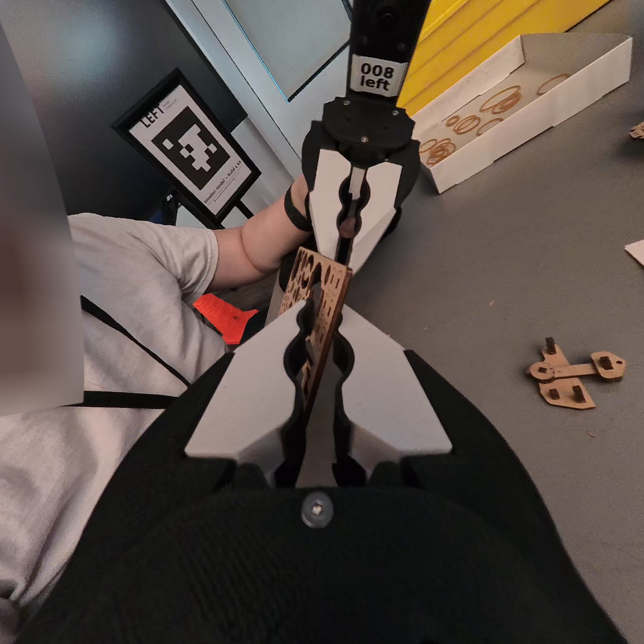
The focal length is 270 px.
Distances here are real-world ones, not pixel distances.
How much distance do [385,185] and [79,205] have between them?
168.2 centimetres

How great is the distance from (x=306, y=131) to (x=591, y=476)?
9.761 ft

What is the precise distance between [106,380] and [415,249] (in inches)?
13.74

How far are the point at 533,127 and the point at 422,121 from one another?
191mm

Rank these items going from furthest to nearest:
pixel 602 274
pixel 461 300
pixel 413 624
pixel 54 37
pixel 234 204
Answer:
pixel 54 37, pixel 234 204, pixel 461 300, pixel 602 274, pixel 413 624

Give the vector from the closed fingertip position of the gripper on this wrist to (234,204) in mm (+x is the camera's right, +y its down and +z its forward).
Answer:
(-274, -356, 697)

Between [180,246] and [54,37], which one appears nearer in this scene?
[180,246]

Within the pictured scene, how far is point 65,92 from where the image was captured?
111.3 cm

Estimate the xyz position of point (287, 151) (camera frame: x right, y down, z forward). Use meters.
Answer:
(-0.324, -1.594, 2.520)

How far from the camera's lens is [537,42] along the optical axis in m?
0.322

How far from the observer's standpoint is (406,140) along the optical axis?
208 millimetres

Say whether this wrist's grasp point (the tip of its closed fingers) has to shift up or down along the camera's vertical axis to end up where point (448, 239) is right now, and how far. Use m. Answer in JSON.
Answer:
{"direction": "up", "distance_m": 0.067}

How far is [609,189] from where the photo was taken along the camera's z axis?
0.194 metres

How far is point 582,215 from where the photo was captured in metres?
0.195

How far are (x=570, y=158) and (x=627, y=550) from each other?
0.277 meters

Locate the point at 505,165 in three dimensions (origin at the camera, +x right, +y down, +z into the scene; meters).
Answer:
(0.186, -0.159, 0.274)

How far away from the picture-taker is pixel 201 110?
753 mm

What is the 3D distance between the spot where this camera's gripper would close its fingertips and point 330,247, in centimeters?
4.6

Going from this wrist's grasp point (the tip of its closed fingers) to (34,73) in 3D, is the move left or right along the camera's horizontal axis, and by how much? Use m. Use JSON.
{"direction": "left", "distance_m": 1.128}

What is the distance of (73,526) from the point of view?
233 mm

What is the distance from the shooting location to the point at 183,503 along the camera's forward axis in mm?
55

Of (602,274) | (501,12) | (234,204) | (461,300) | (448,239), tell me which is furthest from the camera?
(234,204)

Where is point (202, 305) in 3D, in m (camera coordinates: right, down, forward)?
(-0.821, -0.114, 1.850)

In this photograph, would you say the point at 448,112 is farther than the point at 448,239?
Yes

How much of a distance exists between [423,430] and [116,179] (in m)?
1.767

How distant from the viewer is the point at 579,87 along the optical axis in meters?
0.240
